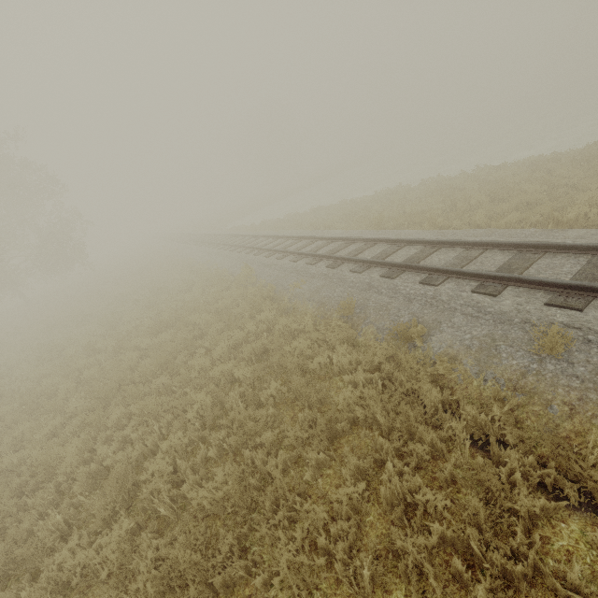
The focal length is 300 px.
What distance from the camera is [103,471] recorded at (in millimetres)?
5758

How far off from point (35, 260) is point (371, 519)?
30760 millimetres

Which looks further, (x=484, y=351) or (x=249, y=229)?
(x=249, y=229)

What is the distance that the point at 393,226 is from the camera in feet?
42.5

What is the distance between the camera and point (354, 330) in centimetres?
689

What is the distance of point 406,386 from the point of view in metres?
4.83

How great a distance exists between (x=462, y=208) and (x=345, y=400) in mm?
10072

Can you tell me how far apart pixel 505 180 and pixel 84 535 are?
17278mm

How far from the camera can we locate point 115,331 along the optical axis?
12.1 meters

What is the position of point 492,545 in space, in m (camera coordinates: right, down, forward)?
(1.86, 2.37, 2.88)

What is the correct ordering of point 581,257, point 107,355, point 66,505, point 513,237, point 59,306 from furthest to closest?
point 59,306 → point 107,355 → point 513,237 → point 581,257 → point 66,505

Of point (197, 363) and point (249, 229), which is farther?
point (249, 229)

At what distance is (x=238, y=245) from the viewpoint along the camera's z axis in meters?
17.6

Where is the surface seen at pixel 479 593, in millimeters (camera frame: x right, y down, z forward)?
(1573, 2565, 2602)

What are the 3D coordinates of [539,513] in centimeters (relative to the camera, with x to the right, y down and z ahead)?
(249, 222, 310)

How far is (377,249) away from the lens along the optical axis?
10031 mm

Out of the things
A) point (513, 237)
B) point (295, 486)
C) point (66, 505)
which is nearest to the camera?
point (295, 486)

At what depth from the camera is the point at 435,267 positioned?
6.95 meters

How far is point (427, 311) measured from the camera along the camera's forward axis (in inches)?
244

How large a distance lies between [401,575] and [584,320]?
14.0 ft
